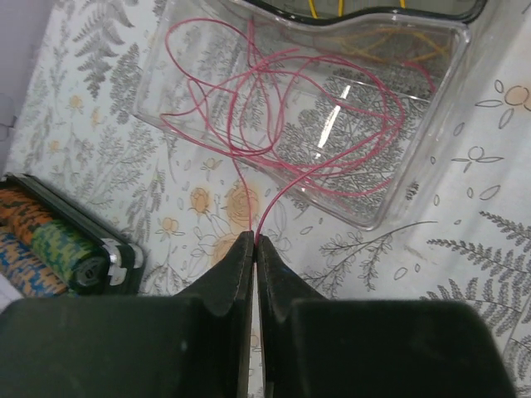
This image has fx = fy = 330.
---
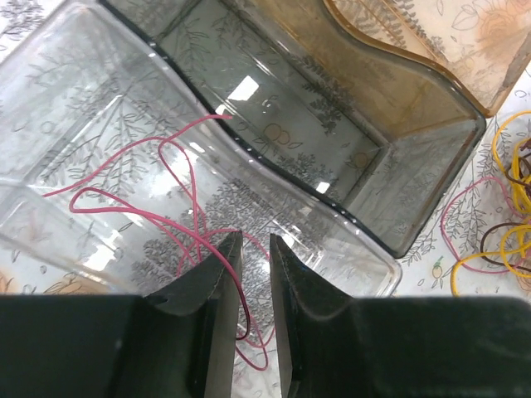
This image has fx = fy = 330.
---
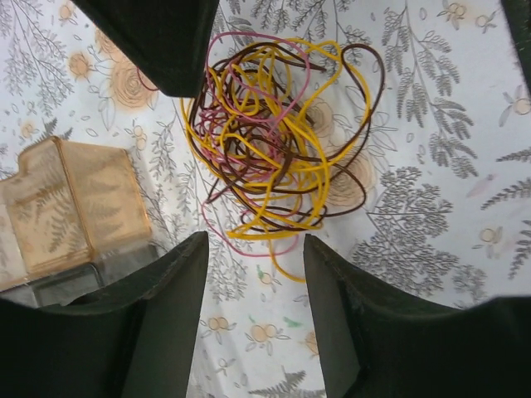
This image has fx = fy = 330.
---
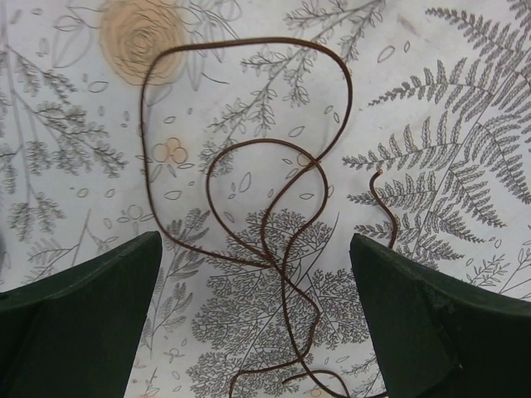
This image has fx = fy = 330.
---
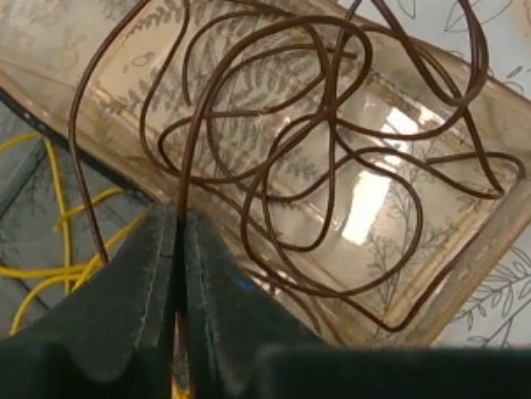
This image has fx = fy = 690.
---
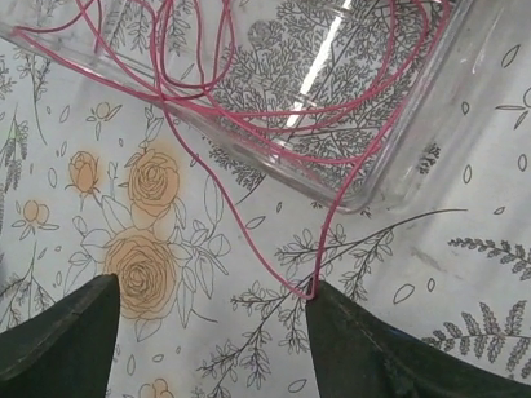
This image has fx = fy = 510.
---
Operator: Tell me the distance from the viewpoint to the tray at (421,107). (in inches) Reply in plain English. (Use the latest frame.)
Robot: The tray at (421,107) is at a depth of 6.9 inches.
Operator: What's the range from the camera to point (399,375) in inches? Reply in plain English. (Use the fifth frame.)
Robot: The camera is separated from point (399,375) by 1.4 inches.
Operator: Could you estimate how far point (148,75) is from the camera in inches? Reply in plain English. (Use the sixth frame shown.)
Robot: Relative to the camera, point (148,75) sits at a depth of 8.6 inches.
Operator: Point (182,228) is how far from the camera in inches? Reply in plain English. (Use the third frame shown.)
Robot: The z-distance from the camera to point (182,228) is 9.8 inches.
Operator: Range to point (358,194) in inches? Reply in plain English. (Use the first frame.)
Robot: Point (358,194) appears at a camera distance of 7.5 inches.
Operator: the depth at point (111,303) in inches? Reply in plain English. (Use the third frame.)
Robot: Judging by eye, point (111,303) is 2.7 inches from the camera.
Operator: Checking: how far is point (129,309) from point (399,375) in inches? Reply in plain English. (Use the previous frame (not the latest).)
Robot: The estimated distance from point (399,375) to point (129,309) is 2.3 inches.
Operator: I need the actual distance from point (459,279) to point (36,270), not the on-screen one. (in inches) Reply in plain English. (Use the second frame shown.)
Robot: Point (36,270) lies at a distance from point (459,279) of about 10.2 inches.
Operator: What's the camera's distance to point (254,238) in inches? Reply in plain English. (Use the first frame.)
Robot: The scene depth at point (254,238) is 5.2 inches.
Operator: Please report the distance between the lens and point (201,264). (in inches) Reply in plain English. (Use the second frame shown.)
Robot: The scene depth at point (201,264) is 4.0 inches.
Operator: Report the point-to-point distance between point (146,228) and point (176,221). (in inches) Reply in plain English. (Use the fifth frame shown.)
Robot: From point (146,228) to point (176,221) it is 0.3 inches.
